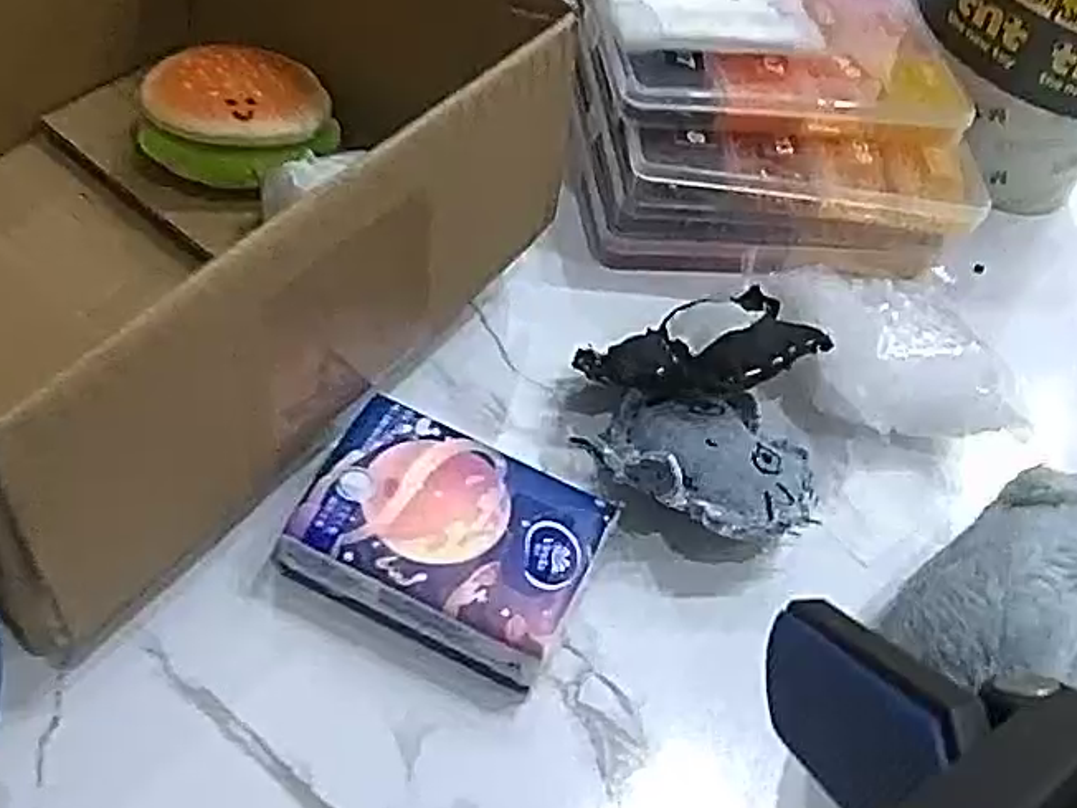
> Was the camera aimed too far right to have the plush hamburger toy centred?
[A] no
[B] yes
[B] yes
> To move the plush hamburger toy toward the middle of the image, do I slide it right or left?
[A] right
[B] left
[A] right
